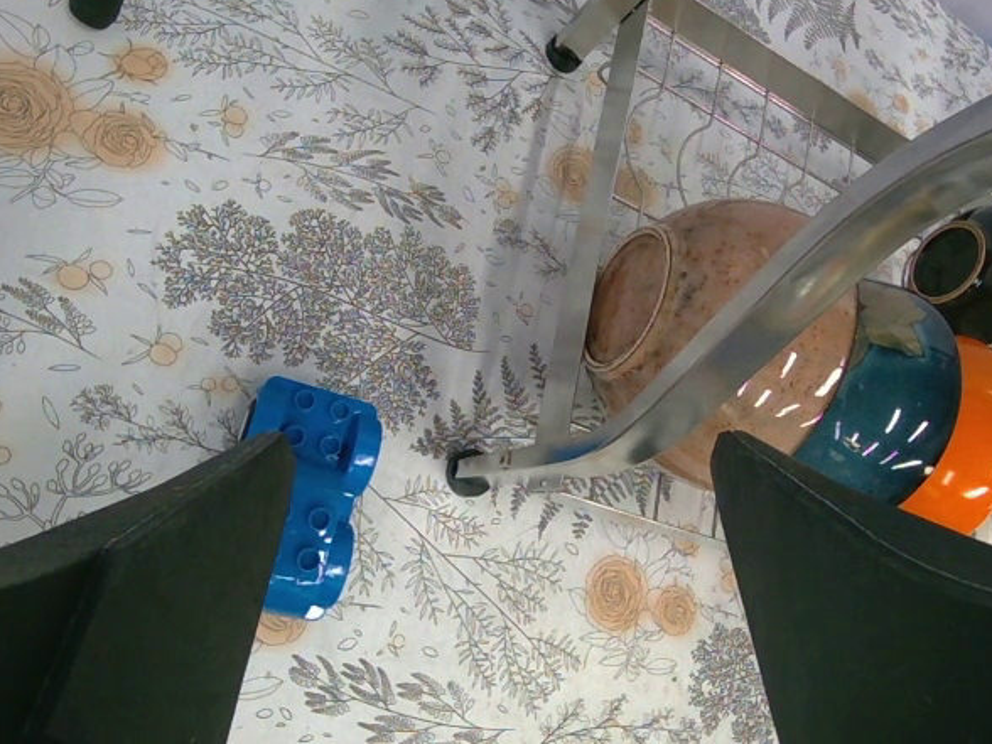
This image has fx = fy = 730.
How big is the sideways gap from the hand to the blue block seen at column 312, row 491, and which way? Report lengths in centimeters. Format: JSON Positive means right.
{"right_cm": -8.2}
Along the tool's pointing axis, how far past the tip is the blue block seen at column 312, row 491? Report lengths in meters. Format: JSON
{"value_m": 0.065}
